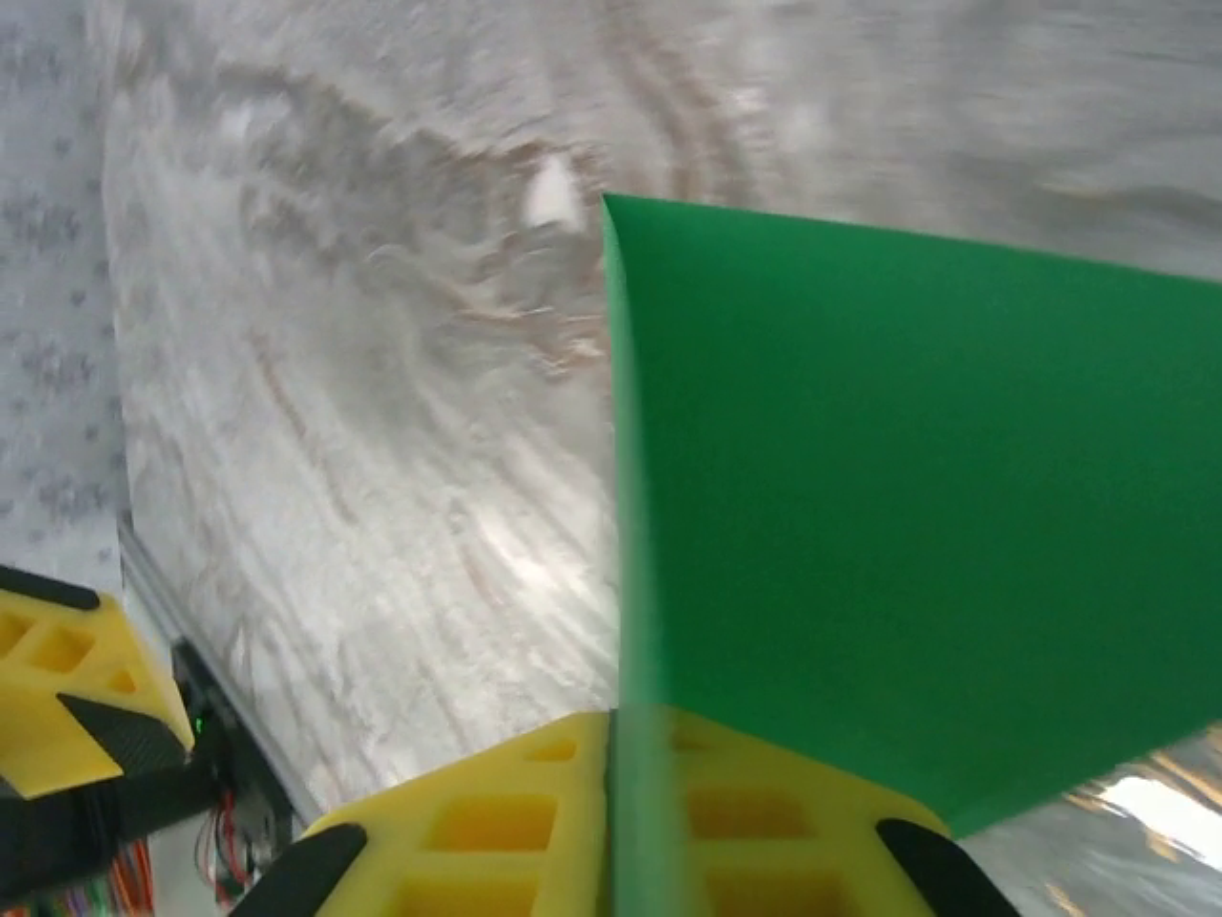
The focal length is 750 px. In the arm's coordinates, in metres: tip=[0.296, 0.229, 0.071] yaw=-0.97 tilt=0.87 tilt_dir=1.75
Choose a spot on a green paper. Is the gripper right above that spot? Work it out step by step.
Green paper: pixel (923, 463)
Going straight down, the gripper lands at: (846, 634)
Gap right in the picture ≈ 0.011 m
Gap up in the picture ≈ 0.031 m
Picture right, in the arm's axes = (cos(yaw), sin(yaw)) = (cos(-0.97), sin(-0.97)) = (0.565, -0.825)
Picture up, in the arm's axes = (-sin(yaw), cos(yaw)) = (0.825, 0.565)
Move = gap right × picture right + gap up × picture up = 0.011 × (0.565, -0.825) + 0.031 × (0.825, 0.565) = (0.032, 0.008) m
Target = tip + move = (0.296, 0.229) + (0.032, 0.008) = (0.328, 0.237) m
Length of the move = √(0.032² + 0.008²) = 0.033 m
Lined up (within 0.02 m)? 0.033 ≥ 0.02, so no
